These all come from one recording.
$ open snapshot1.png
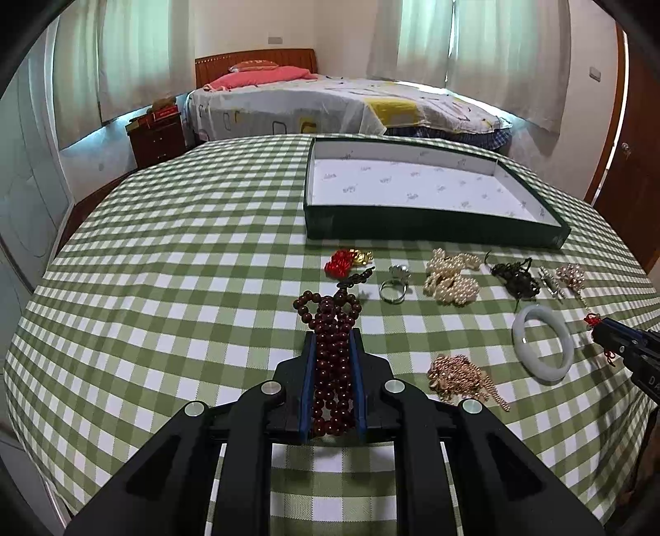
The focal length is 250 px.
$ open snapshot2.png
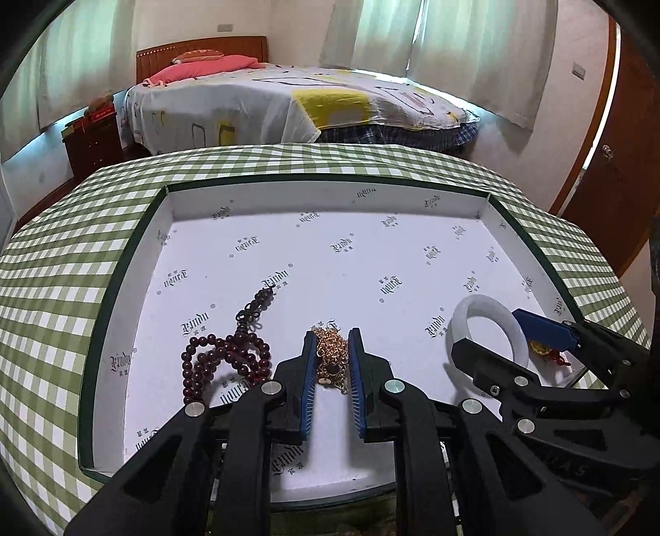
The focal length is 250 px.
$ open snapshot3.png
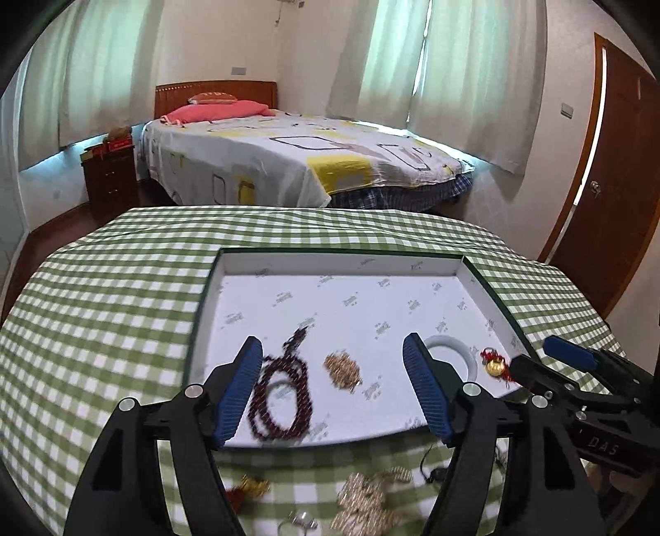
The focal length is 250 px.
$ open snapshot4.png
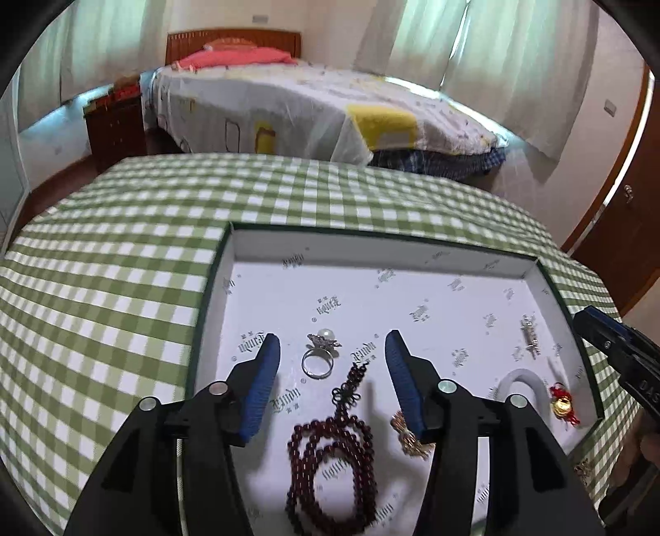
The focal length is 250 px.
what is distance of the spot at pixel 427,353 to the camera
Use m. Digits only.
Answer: 0.168
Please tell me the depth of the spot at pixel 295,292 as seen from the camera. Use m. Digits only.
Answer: 0.181
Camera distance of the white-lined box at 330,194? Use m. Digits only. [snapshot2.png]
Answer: 0.210
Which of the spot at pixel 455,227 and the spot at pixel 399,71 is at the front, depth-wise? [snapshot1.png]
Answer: spot at pixel 455,227
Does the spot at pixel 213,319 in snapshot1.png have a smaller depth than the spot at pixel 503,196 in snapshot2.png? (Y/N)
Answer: Y
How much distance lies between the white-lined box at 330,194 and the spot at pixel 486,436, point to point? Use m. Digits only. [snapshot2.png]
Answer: 0.202
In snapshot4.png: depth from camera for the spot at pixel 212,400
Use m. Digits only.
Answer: 0.068
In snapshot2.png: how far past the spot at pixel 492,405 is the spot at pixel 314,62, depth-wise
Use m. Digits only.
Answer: 1.487
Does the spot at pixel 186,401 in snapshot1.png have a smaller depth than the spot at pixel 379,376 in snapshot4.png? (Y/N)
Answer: Y
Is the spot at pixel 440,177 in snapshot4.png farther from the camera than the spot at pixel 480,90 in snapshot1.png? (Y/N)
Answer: N
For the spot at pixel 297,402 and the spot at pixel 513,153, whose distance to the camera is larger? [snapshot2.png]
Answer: spot at pixel 513,153
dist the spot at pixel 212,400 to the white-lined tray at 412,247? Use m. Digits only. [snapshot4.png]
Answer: 0.183
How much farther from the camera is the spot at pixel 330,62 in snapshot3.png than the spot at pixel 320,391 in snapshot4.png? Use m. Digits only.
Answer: 1.562
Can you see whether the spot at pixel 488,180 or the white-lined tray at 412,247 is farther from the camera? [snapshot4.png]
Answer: spot at pixel 488,180
